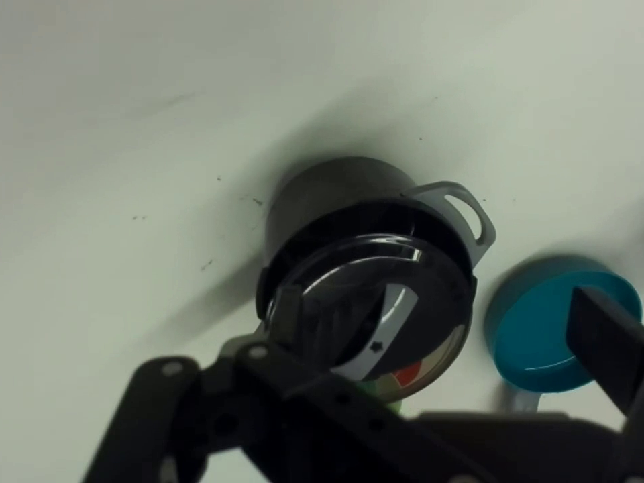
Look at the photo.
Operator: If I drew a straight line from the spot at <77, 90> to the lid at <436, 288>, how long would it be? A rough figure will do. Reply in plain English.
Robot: Measured point to point, the spot at <77, 90> and the lid at <436, 288> are 225 millimetres apart.
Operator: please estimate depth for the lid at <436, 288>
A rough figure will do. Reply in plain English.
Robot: The distance between the lens and the lid at <436, 288> is 251 millimetres.
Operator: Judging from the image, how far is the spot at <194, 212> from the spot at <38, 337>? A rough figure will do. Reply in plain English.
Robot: The 3D distance between the spot at <194, 212> and the spot at <38, 337> comes to 146 millimetres.
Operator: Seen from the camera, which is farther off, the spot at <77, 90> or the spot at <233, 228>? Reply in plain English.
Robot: Measured from the camera, the farther of the spot at <77, 90> and the spot at <233, 228> is the spot at <233, 228>.
